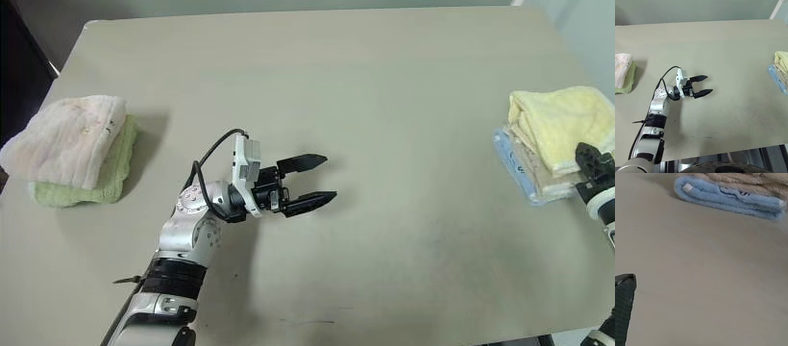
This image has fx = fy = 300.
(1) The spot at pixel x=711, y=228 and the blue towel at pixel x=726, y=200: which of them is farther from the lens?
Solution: the blue towel at pixel x=726, y=200
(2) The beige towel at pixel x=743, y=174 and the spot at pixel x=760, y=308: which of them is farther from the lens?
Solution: the beige towel at pixel x=743, y=174
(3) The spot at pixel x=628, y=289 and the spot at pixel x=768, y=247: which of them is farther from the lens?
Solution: the spot at pixel x=768, y=247
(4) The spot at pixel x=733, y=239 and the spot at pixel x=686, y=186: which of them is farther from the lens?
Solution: the spot at pixel x=686, y=186
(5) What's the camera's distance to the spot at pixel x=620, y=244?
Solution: 0.247 metres
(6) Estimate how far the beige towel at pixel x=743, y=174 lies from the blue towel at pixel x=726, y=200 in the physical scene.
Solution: 0.039 metres
